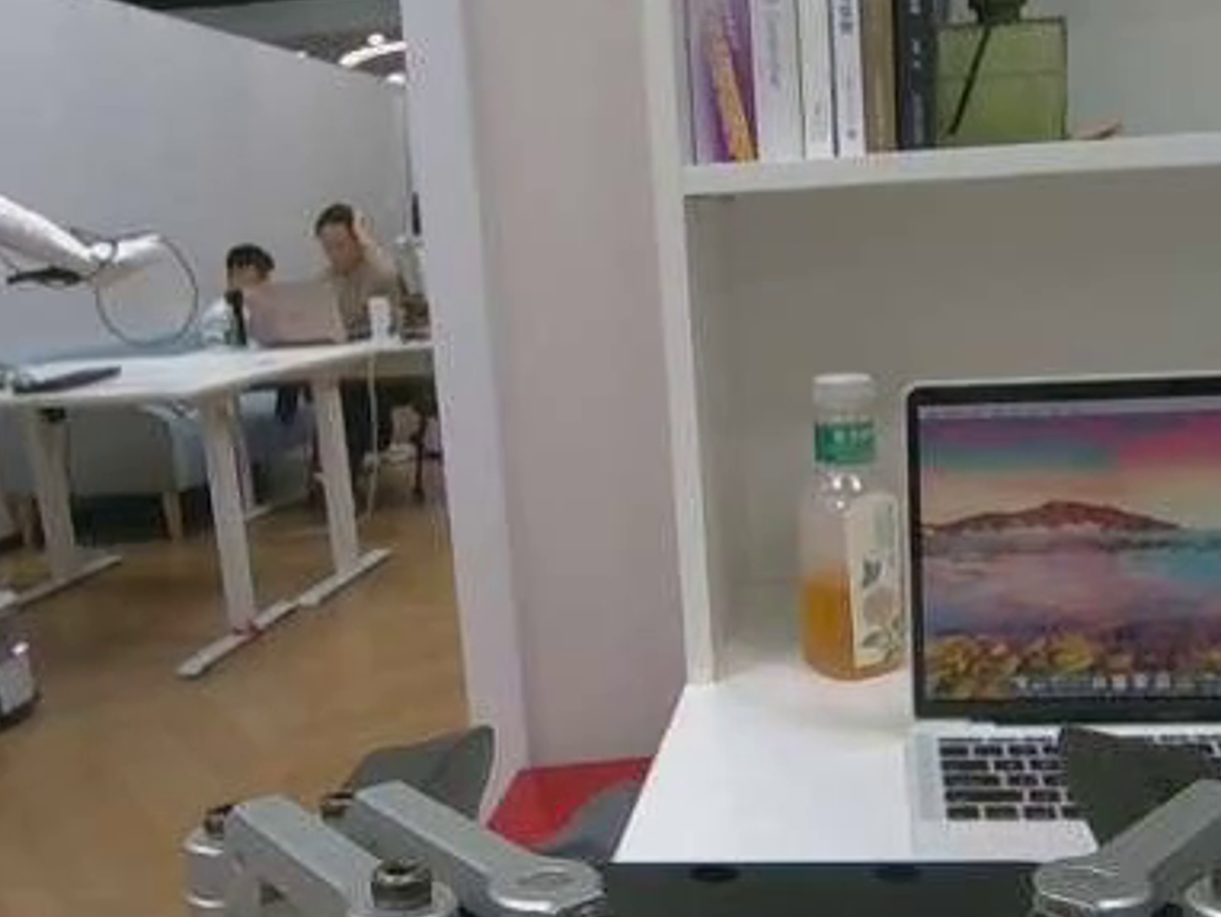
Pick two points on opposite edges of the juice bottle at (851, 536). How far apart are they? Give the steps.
Actual span ≈ 20.4 cm
Edge pixels: (851, 375), (851, 678)
Span in pixels = 678 − 375 = 303 px
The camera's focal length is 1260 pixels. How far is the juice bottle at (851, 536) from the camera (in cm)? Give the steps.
Distance = focal length × actual span / span in pixels = 1260 × 20.4 / 303 = 84.8 cm
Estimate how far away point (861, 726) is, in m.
0.774
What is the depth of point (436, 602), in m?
3.647
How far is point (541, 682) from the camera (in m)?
1.146
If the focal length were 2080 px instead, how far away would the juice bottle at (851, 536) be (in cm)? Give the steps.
Distance = focal length × actual span / span in pixels = 2080 × 20.4 / 303 = 140.0 cm
